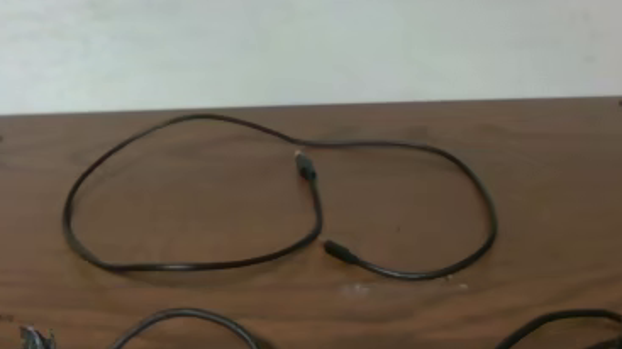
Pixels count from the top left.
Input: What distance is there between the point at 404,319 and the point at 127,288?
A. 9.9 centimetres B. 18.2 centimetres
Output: B.
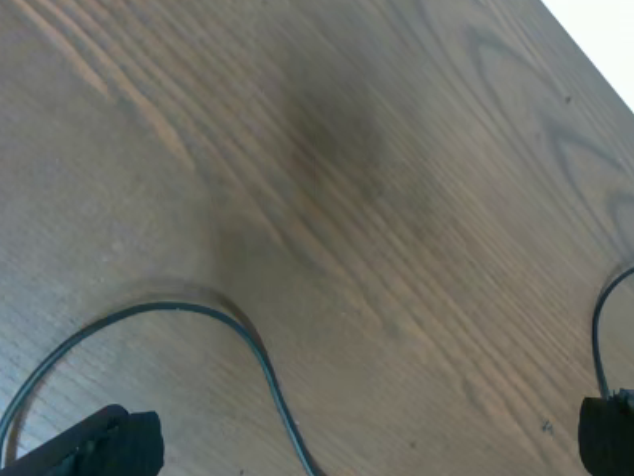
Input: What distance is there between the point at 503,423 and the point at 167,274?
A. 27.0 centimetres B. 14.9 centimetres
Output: A.
